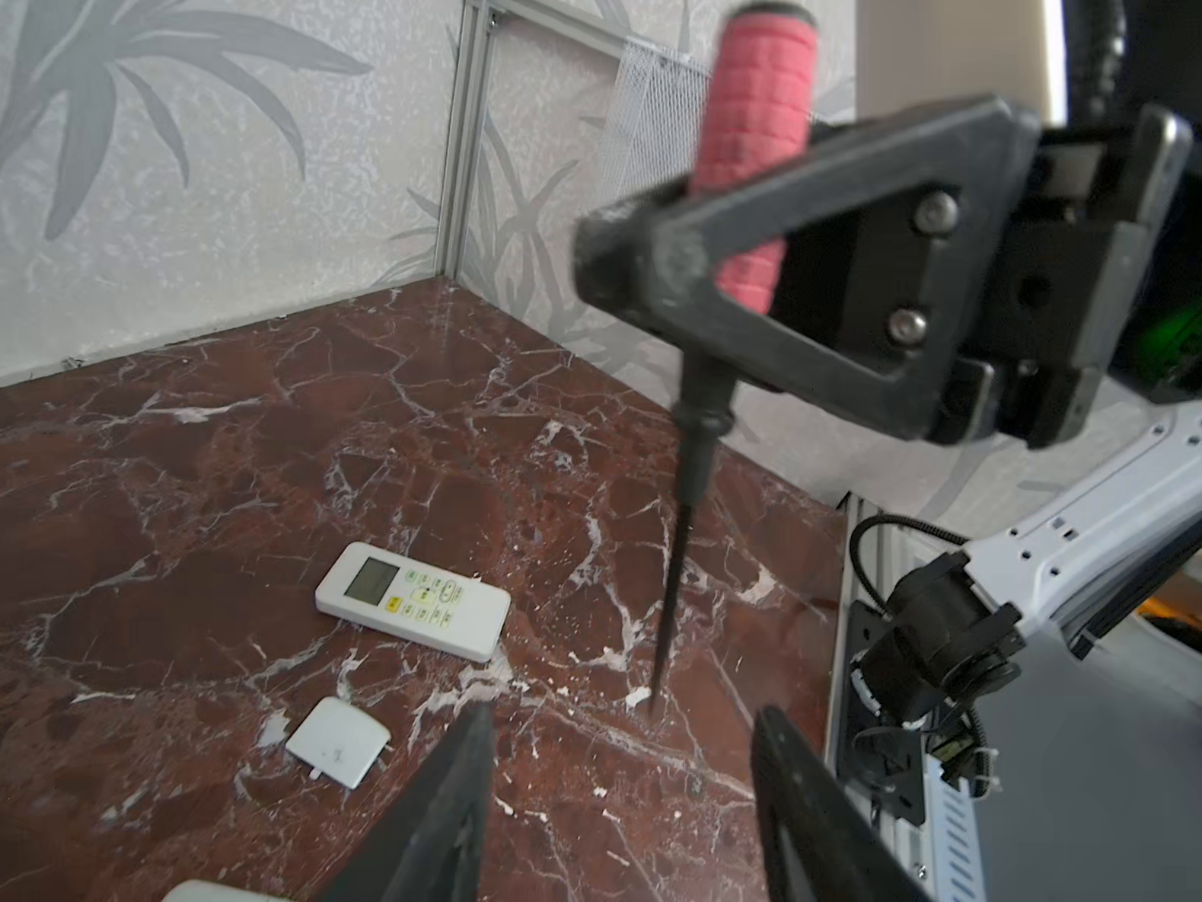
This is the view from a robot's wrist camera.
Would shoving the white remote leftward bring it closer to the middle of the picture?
no
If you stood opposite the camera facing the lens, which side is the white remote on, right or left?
right
